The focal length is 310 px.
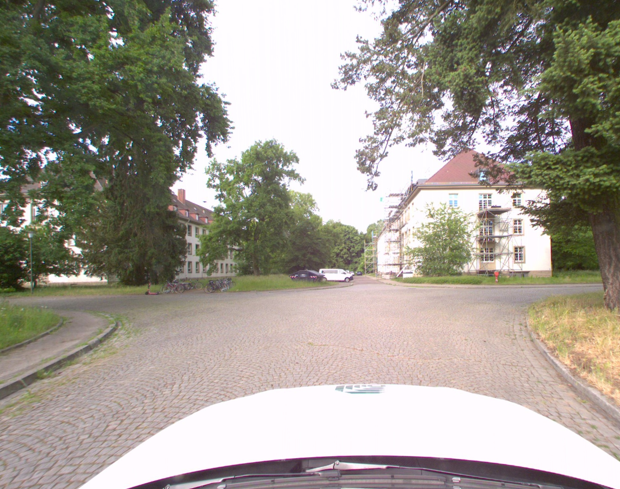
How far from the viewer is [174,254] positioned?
35.0m

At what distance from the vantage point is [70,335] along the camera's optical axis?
30.0 ft

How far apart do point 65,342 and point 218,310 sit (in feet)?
19.3

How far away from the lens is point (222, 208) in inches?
1883

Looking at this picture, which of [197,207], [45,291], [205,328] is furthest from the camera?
[197,207]

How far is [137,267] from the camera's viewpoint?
36.5 metres

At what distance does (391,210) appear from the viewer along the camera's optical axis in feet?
152

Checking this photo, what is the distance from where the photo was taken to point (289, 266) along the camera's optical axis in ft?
209

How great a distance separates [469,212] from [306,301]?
30767 mm

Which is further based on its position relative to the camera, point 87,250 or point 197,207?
point 197,207

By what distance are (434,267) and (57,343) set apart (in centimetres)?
3040

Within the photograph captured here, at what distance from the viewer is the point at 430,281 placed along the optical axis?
29709 mm

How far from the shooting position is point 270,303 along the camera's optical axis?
15.6m

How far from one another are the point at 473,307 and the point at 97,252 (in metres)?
36.6

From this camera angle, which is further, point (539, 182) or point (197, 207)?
point (197, 207)

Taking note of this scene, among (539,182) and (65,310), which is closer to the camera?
(539,182)

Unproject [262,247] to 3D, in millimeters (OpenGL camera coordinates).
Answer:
(-6688, -598, -48100)

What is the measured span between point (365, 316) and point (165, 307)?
10558 mm

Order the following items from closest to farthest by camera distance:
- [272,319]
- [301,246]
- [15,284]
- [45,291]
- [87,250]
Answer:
[272,319]
[45,291]
[15,284]
[87,250]
[301,246]

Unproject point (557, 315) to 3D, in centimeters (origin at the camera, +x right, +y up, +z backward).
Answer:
(596, -168, -658)

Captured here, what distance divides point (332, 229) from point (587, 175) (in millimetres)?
72002

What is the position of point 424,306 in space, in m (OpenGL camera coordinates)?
(4.72, -2.50, -12.02)

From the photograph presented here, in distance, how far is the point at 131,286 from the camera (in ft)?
118
